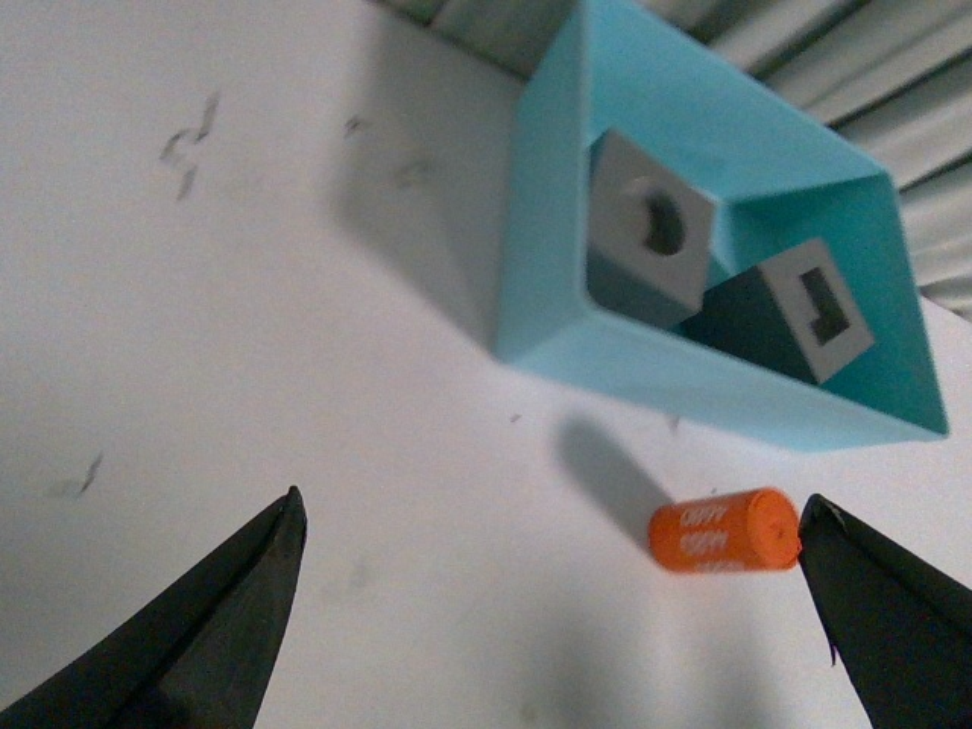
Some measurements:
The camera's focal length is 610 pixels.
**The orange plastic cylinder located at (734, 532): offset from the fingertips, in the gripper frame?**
0.128 m to the right, 0.171 m down, 0.165 m forward

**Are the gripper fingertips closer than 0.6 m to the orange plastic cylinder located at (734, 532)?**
yes

